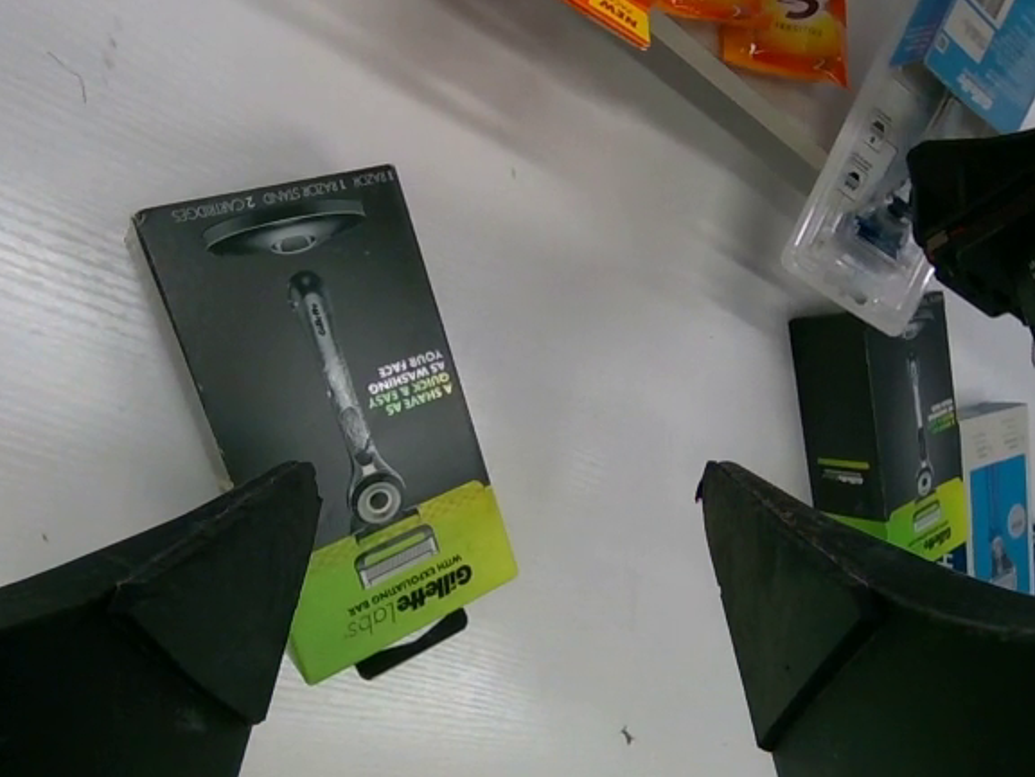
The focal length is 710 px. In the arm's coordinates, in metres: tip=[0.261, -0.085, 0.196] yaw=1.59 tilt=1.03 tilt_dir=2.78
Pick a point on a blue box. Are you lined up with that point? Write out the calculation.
Blue box: pixel (985, 29)
Spot straight below the gripper: (337, 453)
Error right in the picture ≈ 0.305 m
Error up in the picture ≈ 0.208 m
Picture right, in the arm's axes = (cos(yaw), sin(yaw)) = (cos(1.59), sin(1.59)) = (-0.019, 1.000)
Picture up, in the arm's axes = (-sin(yaw), cos(yaw)) = (-1.000, -0.019)
Move = error right × picture right + error up × picture up = 0.305 × (-0.019, 1.000) + 0.208 × (-1.000, -0.019) = (-0.214, 0.301) m
New position = tip + move = (0.261, -0.085) + (-0.214, 0.301) = (0.047, 0.216) m
Distance to move = √((-0.214)² + 0.301²) = 0.369 m
Lined up (within 0.02 m)? 0.369 ≥ 0.02, so no
